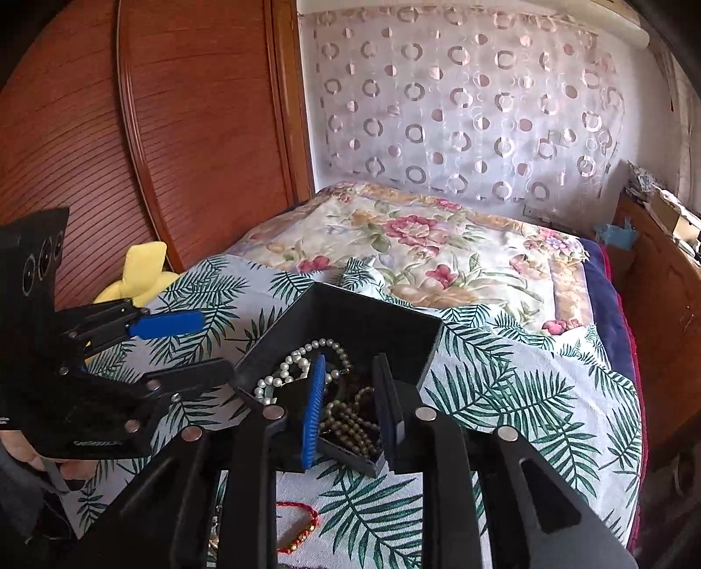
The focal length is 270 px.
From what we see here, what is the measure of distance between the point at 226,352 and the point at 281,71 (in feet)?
4.157

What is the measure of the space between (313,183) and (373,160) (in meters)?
0.608

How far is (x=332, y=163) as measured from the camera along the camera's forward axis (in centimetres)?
205.8

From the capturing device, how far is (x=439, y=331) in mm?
196

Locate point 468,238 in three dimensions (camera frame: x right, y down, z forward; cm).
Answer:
(46.1, -22.1, 96.2)

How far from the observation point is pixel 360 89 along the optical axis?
5.100 ft

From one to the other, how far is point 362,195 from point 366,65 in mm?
1164

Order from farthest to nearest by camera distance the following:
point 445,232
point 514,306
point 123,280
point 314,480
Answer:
point 445,232, point 514,306, point 123,280, point 314,480

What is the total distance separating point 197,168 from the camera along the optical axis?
783 millimetres

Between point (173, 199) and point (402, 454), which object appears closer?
point (402, 454)

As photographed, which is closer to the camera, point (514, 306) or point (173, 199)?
point (514, 306)

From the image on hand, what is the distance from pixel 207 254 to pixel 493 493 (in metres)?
1.101

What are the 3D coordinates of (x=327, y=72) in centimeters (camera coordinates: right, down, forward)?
(-16.3, -169.8, 153.7)

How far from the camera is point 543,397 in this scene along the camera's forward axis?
0.635 feet

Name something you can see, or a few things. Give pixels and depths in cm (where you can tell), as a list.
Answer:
- reddish wooden wardrobe [175, 131]: 64.0 cm
- dark blue blanket [605, 280]
- red string bracelet [302, 525]
- floral quilt [438, 237]: 97.5 cm
- yellow plush toy [140, 272]: 49.9 cm

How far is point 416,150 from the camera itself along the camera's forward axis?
1.695 meters

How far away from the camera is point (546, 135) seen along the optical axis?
1155 millimetres

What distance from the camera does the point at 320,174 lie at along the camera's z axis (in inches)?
85.47
